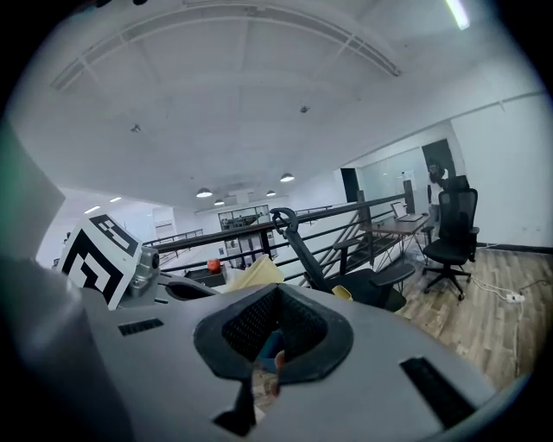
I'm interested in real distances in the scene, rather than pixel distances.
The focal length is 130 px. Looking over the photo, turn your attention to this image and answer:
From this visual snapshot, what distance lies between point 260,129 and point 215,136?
51.06 inches

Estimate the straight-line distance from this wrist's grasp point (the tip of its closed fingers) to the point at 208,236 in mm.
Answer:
1081

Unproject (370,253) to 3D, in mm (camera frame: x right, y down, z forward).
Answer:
(1317, 490, 1608)

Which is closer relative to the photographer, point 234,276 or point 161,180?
point 234,276

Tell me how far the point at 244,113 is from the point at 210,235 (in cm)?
314.0

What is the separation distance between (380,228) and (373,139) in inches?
98.22

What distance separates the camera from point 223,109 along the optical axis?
7.554ft

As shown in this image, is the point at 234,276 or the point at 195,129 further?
the point at 195,129

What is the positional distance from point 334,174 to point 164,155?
18.780 ft

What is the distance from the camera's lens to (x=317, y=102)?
8.174ft

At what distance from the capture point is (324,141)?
12.429 ft

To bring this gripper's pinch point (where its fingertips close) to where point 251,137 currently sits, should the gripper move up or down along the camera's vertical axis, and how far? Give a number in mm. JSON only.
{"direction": "up", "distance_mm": 2550}

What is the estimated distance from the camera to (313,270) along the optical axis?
0.581 m

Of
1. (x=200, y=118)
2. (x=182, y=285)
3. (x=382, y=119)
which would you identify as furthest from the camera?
(x=200, y=118)

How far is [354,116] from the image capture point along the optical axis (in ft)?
8.297

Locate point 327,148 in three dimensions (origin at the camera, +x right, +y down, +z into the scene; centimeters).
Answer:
(160.9, -230.5, 376.0)

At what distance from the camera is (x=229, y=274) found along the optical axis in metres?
0.806

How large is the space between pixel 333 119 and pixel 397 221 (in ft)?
11.603

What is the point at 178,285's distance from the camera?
135mm

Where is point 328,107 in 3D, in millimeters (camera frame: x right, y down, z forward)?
(1332, -2944, 2675)

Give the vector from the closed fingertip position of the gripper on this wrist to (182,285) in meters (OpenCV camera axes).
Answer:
(-0.118, 0.034, 0.031)

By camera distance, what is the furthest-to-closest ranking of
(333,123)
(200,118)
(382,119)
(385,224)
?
(333,123) → (200,118) → (382,119) → (385,224)

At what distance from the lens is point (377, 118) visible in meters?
2.047

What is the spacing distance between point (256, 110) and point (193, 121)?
152.1cm

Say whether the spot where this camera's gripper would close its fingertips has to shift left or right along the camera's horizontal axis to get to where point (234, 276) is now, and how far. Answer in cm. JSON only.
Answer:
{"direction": "left", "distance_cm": 27.6}

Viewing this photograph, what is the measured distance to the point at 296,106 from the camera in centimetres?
261.0

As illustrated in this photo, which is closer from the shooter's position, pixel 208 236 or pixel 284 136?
pixel 208 236
